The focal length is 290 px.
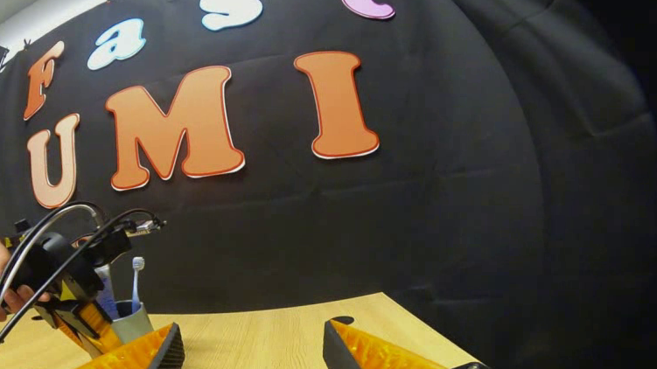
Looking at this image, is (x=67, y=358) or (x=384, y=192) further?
(x=384, y=192)

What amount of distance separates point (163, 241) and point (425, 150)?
0.674m

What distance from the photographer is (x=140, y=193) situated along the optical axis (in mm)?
576

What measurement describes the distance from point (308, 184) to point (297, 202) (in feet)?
0.169

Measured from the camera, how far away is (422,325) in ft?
1.315

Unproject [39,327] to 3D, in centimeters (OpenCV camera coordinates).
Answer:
(-66.1, 39.5, 31.0)

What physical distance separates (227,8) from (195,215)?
0.674m

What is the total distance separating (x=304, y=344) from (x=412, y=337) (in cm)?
17.7

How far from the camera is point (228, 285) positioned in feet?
1.943

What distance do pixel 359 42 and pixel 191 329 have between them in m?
0.872

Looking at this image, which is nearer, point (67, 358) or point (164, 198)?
point (67, 358)

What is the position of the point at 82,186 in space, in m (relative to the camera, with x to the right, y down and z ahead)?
(-0.666, -0.009, 0.559)

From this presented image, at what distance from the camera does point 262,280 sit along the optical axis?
60.1 cm

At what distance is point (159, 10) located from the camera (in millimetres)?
615

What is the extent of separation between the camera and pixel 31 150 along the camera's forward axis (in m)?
0.544

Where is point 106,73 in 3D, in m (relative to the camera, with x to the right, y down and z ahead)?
(-0.620, -0.407, 0.585)

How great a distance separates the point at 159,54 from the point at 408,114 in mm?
673

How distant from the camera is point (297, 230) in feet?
1.998

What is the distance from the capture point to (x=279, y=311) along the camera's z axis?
581mm

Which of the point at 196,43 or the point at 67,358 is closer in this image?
the point at 67,358

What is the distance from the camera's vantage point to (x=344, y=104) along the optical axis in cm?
62.2
